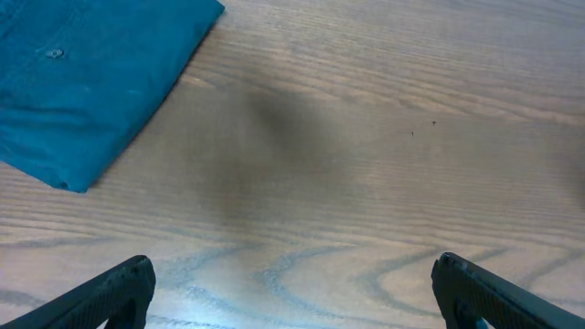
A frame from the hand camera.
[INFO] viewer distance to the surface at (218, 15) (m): 0.371
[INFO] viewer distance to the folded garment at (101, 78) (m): 0.299
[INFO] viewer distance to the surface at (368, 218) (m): 0.343
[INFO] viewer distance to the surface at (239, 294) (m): 0.298
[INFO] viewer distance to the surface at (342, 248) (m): 0.328
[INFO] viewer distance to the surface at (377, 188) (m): 0.355
